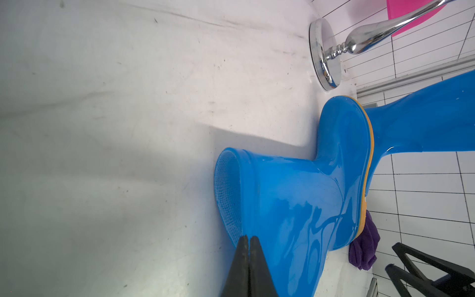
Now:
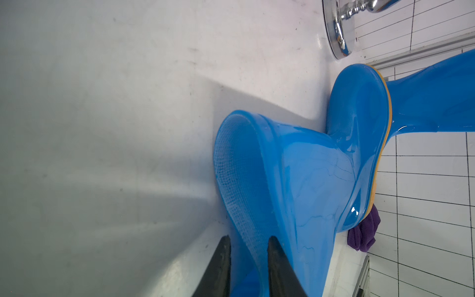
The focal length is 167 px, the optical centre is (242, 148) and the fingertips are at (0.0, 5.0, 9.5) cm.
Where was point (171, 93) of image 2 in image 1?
[191, 137]
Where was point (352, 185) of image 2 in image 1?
[340, 204]
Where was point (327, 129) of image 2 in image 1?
[316, 153]
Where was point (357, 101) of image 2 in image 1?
[340, 129]
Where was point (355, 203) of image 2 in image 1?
[346, 222]
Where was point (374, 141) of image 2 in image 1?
[359, 164]
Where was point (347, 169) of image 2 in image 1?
[333, 190]
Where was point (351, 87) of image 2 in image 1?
[335, 117]
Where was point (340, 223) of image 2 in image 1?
[331, 242]
